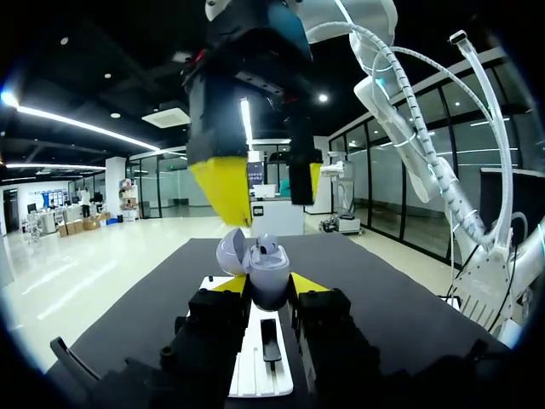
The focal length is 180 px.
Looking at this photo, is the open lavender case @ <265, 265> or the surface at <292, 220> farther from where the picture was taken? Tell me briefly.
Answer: The surface at <292, 220> is further away.
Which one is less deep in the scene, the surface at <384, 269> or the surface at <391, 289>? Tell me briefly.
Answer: The surface at <391, 289> is the nearer one.
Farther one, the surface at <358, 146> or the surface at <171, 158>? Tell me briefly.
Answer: the surface at <171, 158>
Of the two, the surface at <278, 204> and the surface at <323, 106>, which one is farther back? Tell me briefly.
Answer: I'd go with the surface at <323, 106>.
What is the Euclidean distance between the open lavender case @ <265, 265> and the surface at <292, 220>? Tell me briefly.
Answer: 2.75 m or so.
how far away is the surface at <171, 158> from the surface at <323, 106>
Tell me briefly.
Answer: I get 4.50 m.
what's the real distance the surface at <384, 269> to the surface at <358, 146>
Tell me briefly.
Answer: About 3.97 m.
